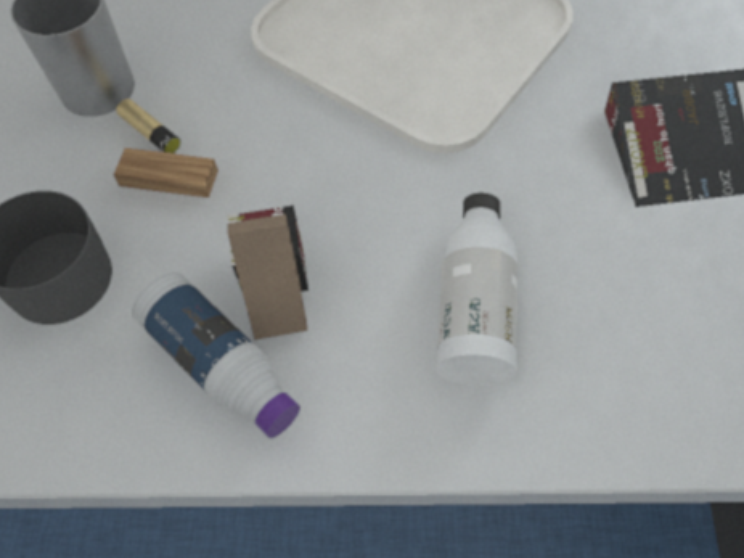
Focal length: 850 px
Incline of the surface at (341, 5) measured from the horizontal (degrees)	0
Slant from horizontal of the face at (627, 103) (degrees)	20
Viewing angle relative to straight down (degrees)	29
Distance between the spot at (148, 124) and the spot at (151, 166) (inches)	1.8
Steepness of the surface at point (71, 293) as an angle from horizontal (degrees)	88
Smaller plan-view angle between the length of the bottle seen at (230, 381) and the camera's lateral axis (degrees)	45
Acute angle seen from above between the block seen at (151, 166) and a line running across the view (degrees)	10
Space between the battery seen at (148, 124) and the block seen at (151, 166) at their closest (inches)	0.2
